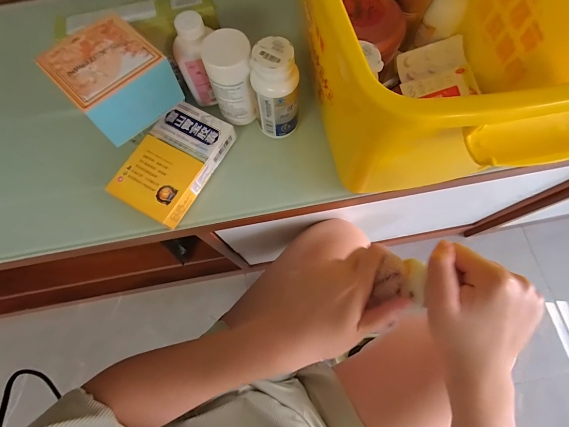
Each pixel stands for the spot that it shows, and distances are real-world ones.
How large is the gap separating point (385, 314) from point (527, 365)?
78.2cm

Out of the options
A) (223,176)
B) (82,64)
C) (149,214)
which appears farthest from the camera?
(223,176)

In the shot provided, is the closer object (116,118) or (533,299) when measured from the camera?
(533,299)

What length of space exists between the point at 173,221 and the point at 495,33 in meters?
0.414

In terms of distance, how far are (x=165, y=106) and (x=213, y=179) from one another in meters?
0.105

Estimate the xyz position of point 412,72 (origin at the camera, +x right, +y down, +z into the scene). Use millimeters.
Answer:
(156, -172, 356)

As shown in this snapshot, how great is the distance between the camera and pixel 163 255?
583mm

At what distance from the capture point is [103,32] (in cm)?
26.7

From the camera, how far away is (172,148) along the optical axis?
13.04 inches

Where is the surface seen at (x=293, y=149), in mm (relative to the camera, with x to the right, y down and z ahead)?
(13, -89, 410)

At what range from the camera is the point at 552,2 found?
26.4 centimetres

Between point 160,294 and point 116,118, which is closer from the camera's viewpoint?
point 116,118

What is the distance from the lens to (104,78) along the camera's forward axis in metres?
0.249

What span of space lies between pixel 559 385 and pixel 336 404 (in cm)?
65.1

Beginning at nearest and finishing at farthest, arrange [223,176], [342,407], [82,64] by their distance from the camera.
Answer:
[82,64] < [223,176] < [342,407]

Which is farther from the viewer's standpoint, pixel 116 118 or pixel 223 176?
pixel 223 176

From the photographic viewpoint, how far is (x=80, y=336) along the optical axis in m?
0.793

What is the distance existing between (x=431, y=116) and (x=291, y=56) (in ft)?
0.508

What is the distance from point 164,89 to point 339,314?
0.259 m

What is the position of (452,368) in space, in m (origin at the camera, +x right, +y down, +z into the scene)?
(0.129, 0.119, 0.224)

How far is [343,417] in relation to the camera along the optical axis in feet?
1.414

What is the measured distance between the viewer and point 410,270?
9.65 inches

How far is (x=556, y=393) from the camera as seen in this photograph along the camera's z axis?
0.708m
